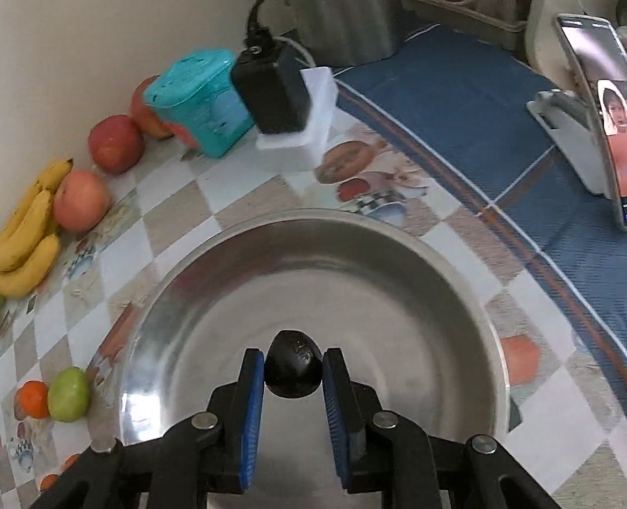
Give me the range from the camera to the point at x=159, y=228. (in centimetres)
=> About 28.5 centimetres.
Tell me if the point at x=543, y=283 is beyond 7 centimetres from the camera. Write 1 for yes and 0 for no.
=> 1
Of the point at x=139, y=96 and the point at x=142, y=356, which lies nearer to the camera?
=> The point at x=142, y=356.
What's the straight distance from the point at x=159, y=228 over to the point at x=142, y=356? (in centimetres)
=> About 13.2 centimetres.
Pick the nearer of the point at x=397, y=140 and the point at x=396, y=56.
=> The point at x=397, y=140.
